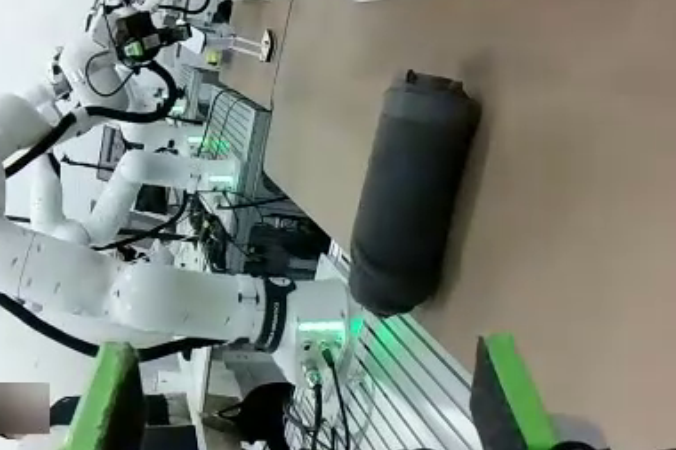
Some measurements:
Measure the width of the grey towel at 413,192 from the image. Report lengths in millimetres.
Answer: 80 millimetres.
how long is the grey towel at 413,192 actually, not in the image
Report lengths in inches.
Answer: 8.3 inches.
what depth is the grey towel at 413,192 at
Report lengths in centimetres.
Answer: 51.8 centimetres.
